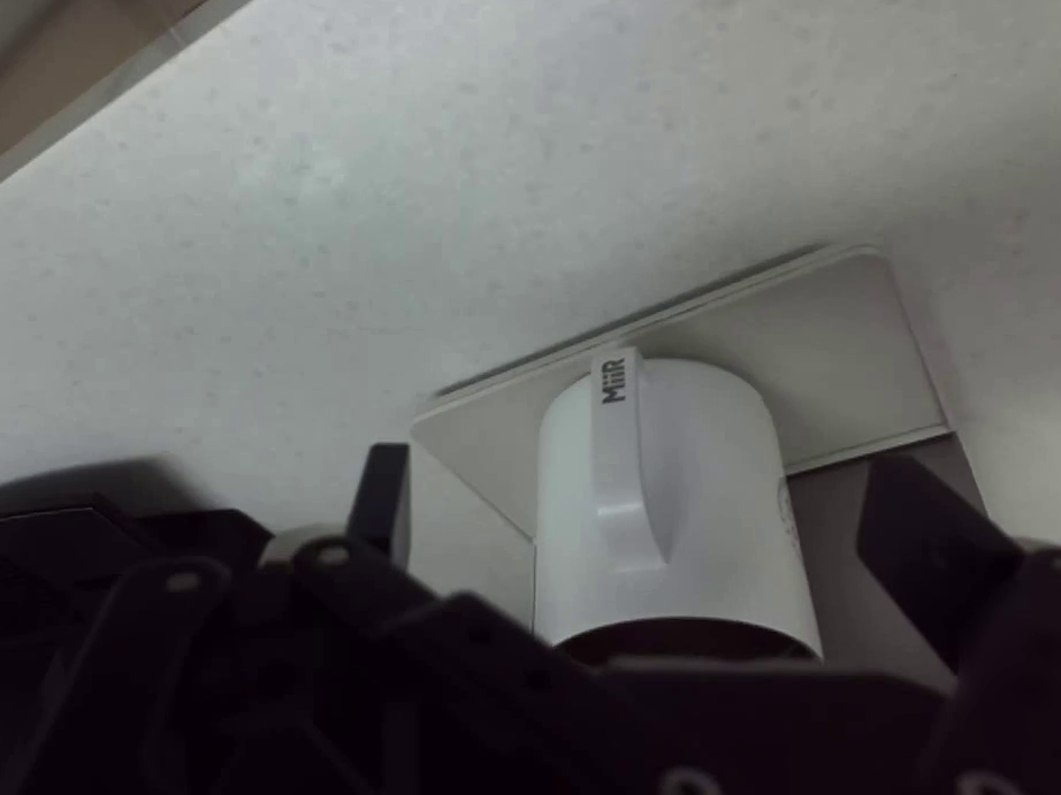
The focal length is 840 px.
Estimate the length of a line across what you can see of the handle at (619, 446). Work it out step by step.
Physical size ~ 6.6 cm
Endpoints: (607, 351), (635, 569)
Size in the image = sqrt((635 - 607)**2 + (569 - 351)**2) = 220 px
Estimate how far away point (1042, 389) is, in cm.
31.7
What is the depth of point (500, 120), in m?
0.25
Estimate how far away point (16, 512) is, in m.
0.37
